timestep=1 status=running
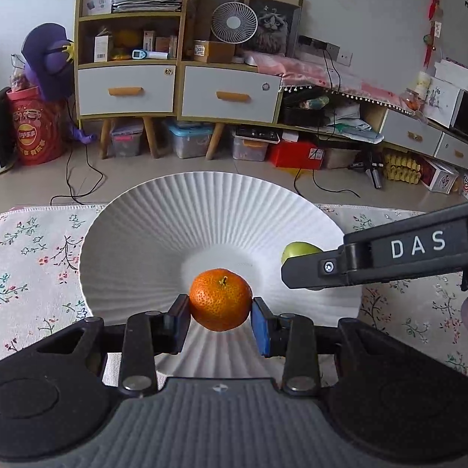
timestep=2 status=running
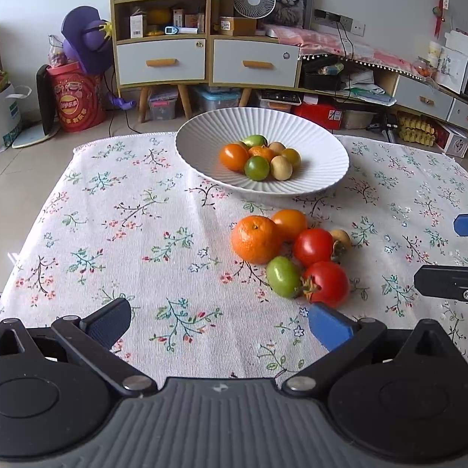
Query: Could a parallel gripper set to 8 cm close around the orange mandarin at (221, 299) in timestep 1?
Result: Yep
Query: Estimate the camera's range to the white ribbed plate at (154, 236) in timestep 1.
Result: About 22.7 cm
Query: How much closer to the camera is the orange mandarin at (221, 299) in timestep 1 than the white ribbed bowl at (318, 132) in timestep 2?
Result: 20.7 cm
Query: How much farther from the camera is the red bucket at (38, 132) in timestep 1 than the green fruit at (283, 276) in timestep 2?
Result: 68.9 cm
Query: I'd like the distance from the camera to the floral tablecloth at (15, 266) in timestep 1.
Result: About 20.5 cm
